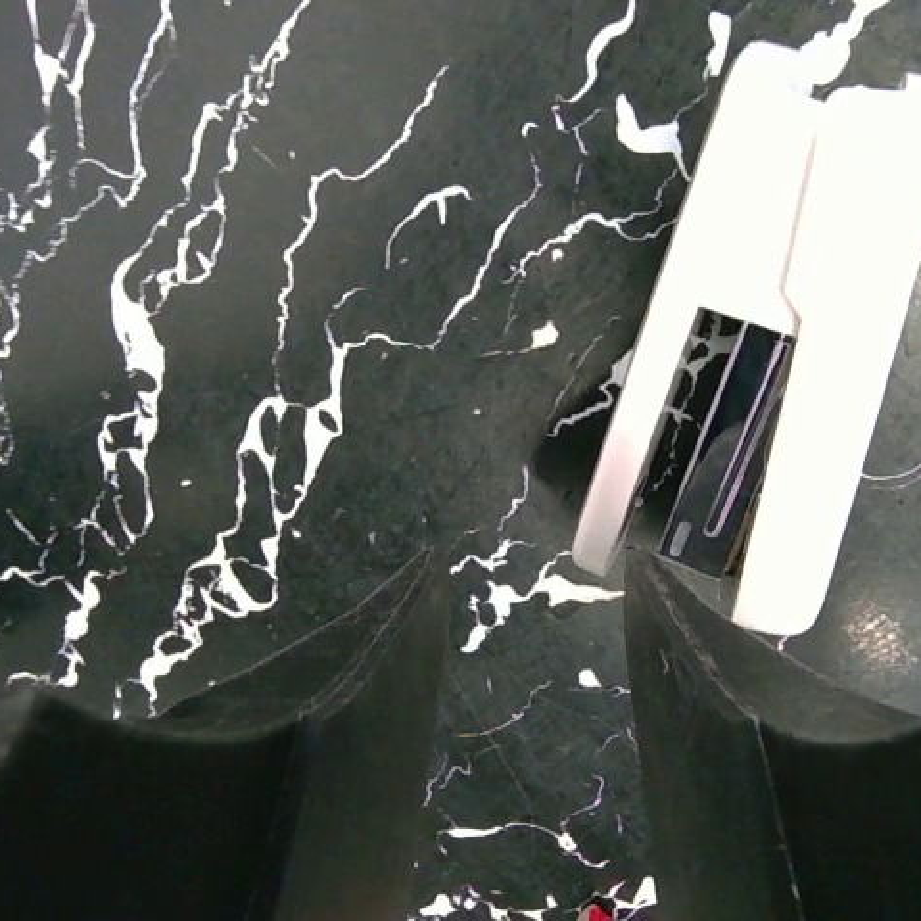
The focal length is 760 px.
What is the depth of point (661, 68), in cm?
14.9
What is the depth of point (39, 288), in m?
0.219
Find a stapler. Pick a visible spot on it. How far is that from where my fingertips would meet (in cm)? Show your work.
Where the fingertips would meet: at (534, 568), depth ≈ 14.9 cm
Stapler: at (812, 200), depth ≈ 12.3 cm
Ahead = object depth - fingertip depth = 12.3 - 14.9 = -2.6 cm
Right of the fingertips ≈ 4.6 cm
Down from the fingertips ≈ -6.4 cm
Straight-line distance = √(ahead² + right² + down²) = √((-2.6)² + 4.6² + (-6.4)²) = 8.3 cm
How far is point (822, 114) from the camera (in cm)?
12.0
